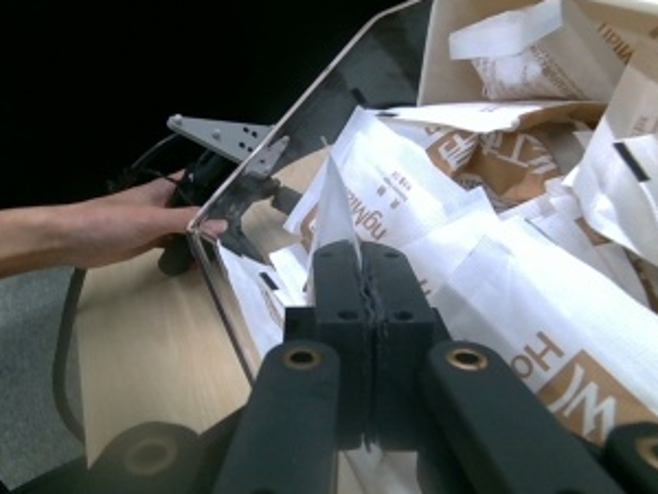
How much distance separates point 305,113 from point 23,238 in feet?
0.957

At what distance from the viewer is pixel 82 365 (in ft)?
1.273

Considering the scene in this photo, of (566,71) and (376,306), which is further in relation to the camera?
(566,71)

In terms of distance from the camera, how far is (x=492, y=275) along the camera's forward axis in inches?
4.19

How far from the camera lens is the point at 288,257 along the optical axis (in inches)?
6.92

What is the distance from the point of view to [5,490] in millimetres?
499

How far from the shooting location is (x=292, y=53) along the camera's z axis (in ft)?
2.164

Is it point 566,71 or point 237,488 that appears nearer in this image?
point 237,488

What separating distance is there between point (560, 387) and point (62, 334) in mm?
458

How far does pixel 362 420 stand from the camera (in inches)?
3.31

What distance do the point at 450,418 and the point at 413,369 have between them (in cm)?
1.9

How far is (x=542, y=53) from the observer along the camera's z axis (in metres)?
0.137

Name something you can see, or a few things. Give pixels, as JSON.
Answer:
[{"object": "thin white paper sachet", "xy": [334, 205]}, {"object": "box", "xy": [216, 271]}]

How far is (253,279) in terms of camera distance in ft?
0.517

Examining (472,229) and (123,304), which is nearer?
(472,229)

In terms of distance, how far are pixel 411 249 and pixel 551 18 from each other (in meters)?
0.071

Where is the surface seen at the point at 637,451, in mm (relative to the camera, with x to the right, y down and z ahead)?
(34, 23, 54)

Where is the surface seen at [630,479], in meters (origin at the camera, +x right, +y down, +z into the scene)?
(0.032, 0.025, 0.051)
